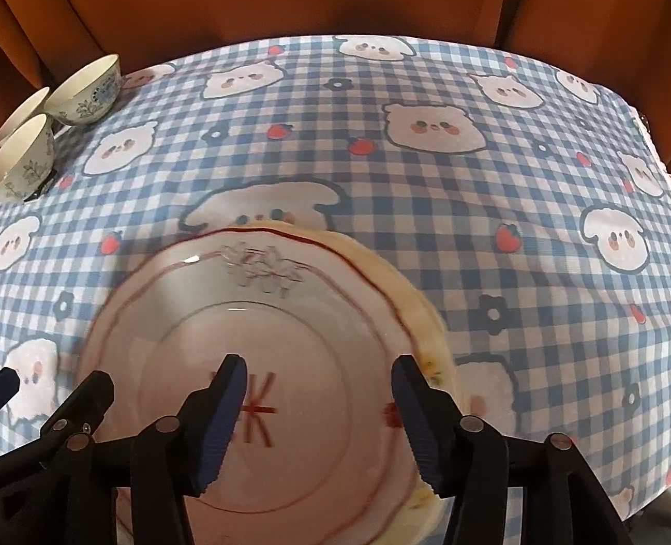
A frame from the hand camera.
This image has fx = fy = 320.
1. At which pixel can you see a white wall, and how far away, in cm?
no white wall in view
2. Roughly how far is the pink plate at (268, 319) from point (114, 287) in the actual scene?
14 cm
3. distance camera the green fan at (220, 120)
not in view
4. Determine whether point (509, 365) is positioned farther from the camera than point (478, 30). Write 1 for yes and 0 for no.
0
